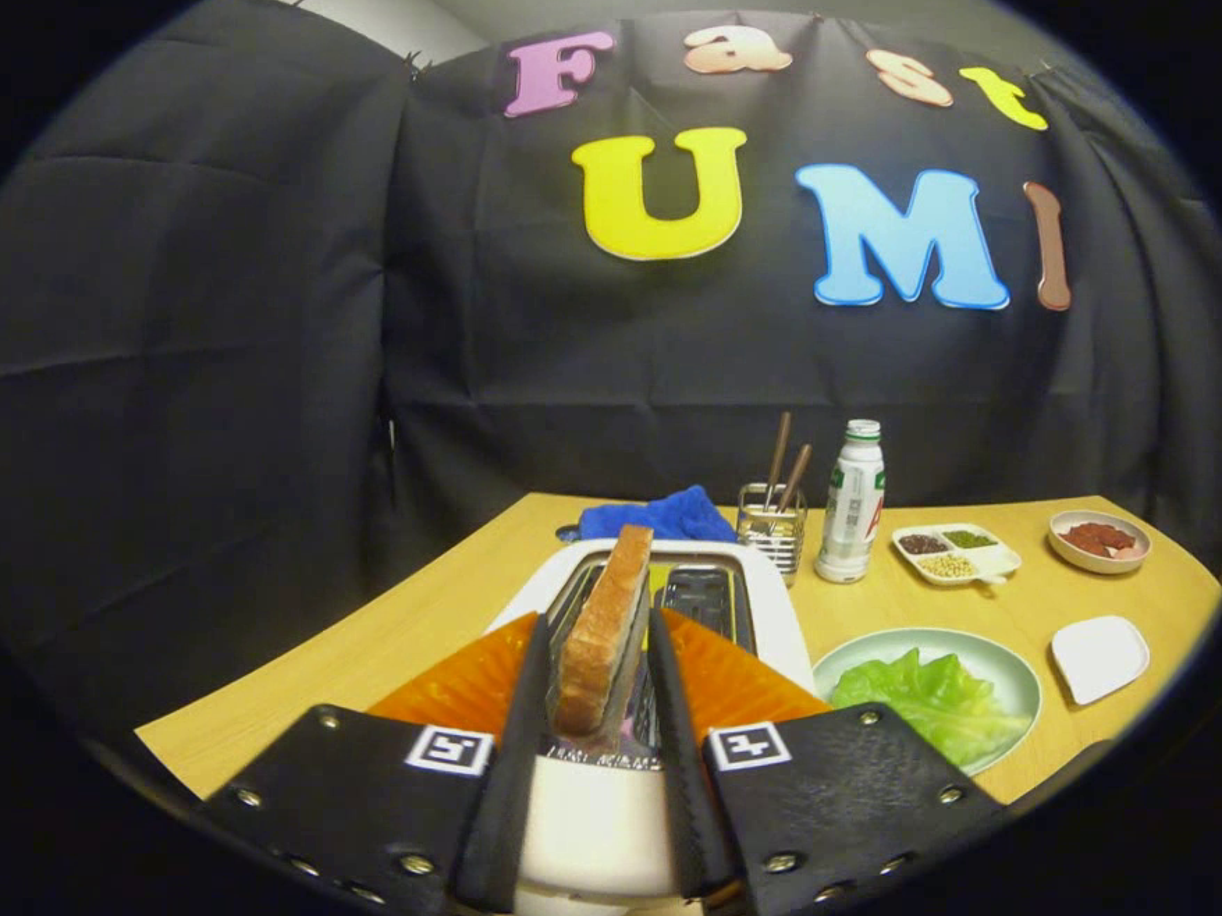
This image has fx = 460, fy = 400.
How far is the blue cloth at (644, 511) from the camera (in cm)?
55.5
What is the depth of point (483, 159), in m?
0.775
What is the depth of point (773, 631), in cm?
15.5
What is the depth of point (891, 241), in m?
0.576
